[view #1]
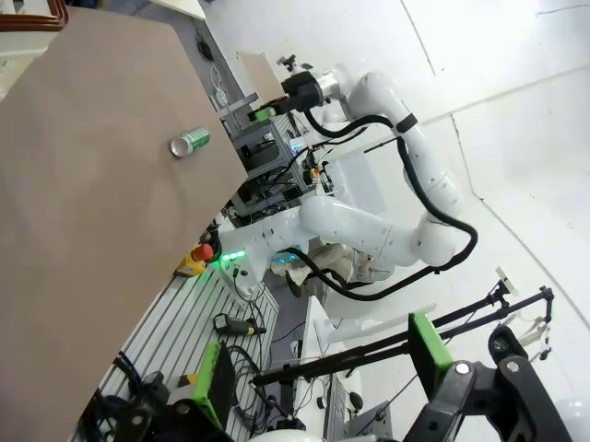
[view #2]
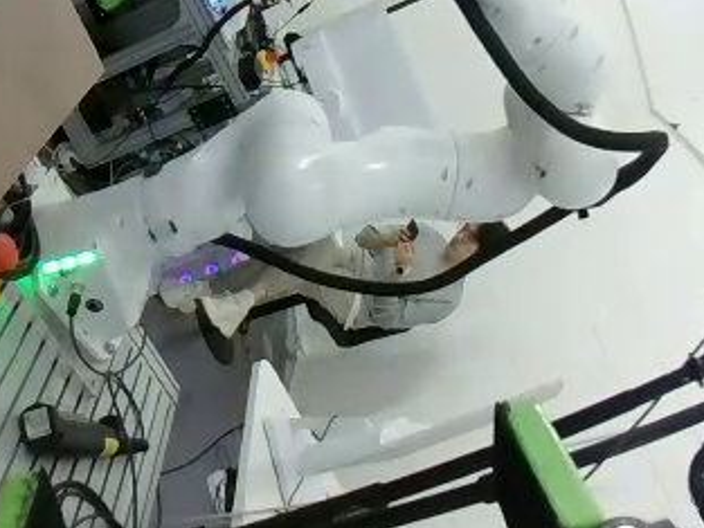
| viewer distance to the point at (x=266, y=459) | 123 cm |
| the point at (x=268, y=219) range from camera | 90 cm |
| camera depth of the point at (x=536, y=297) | 367 cm |
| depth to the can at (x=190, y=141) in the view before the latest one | 71 cm |
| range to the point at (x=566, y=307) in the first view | 200 cm |
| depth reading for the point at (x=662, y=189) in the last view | 384 cm |
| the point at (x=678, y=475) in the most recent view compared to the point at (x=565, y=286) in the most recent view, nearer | The point at (x=678, y=475) in the most recent view |
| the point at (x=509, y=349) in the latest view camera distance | 349 cm |
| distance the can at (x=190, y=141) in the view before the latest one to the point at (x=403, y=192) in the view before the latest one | 405 cm |
